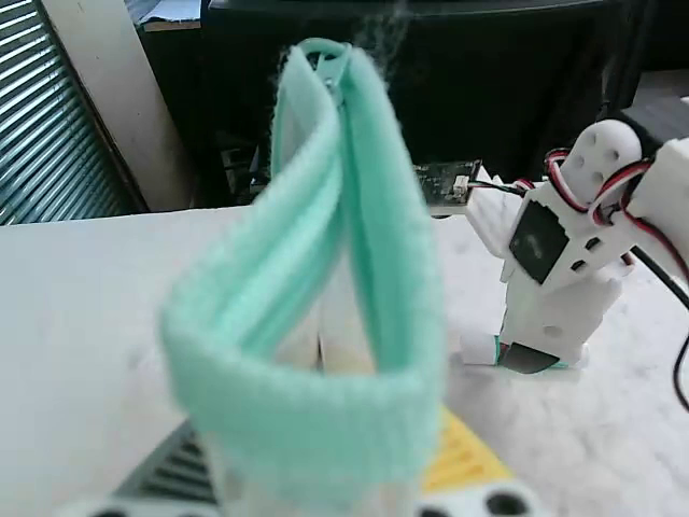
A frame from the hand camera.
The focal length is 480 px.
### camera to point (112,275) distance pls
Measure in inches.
17in

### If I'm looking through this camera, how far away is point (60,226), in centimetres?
52cm

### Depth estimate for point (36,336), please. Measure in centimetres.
38cm

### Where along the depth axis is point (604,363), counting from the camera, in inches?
13in

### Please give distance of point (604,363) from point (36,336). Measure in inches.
17in

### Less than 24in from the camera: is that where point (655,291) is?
yes

